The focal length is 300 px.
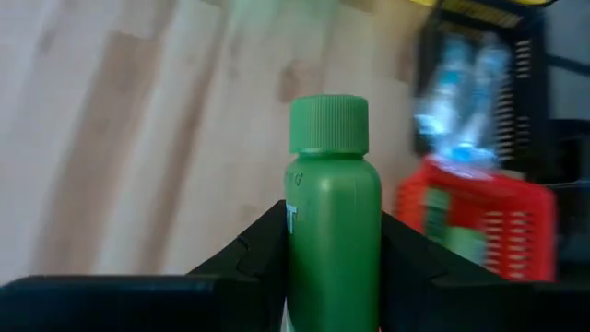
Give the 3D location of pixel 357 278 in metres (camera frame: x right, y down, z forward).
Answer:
(0.015, 0.028, 0.075)

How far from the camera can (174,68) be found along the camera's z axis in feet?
0.803

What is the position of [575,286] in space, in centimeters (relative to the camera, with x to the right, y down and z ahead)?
(3.3, 1.4, 3.5)

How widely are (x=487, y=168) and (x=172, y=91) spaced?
25.4cm

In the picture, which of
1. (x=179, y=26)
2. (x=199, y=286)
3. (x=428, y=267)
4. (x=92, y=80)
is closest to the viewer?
(x=199, y=286)

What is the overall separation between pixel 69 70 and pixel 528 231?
38.3cm

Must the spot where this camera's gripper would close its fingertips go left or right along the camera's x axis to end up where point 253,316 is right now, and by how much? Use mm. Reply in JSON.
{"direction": "left", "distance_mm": 18}

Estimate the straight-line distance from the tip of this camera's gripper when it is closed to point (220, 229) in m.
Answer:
0.143

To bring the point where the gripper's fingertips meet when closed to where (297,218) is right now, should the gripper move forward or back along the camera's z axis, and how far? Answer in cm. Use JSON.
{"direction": "back", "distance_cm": 3.0}

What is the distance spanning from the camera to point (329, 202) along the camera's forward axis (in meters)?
0.074

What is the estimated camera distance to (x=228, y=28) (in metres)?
0.261

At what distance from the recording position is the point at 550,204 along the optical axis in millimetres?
229

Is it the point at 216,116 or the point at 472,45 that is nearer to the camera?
the point at 216,116

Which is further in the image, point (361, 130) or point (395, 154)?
point (395, 154)

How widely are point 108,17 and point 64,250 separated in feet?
0.603

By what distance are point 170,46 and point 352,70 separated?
162mm

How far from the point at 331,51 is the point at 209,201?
175 millimetres

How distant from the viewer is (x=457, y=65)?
25.3 centimetres

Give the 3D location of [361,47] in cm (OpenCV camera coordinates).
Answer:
(6.3, -11.6, 28.7)

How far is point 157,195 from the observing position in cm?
22.5

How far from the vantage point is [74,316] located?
3.6 cm

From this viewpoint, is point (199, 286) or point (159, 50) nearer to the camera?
point (199, 286)

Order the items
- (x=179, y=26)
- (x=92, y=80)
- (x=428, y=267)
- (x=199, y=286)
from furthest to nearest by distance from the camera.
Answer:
(x=179, y=26) → (x=92, y=80) → (x=428, y=267) → (x=199, y=286)

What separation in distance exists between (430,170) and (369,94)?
0.322 ft

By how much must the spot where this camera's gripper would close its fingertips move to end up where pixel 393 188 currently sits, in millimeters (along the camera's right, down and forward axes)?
(76, -1, 159)

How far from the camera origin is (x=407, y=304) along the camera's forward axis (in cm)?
6.8

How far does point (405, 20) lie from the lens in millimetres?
303
